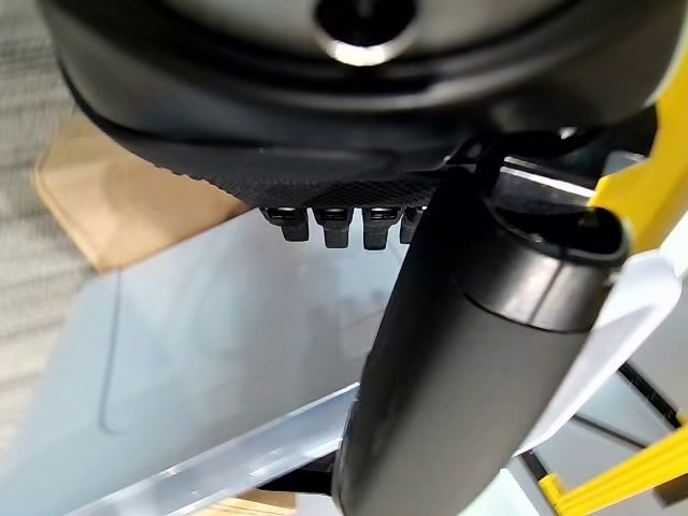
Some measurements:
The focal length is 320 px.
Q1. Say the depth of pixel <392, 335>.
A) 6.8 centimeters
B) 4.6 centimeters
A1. A)

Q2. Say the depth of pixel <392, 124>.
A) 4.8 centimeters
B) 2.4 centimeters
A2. A)

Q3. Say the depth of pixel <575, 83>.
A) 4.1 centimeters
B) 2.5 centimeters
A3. A)

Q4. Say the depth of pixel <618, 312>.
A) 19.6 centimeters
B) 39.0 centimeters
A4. A)

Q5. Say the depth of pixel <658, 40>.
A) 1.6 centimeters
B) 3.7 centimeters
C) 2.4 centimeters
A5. B)

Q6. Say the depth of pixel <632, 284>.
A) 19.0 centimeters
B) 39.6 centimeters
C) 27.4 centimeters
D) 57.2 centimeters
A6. A)

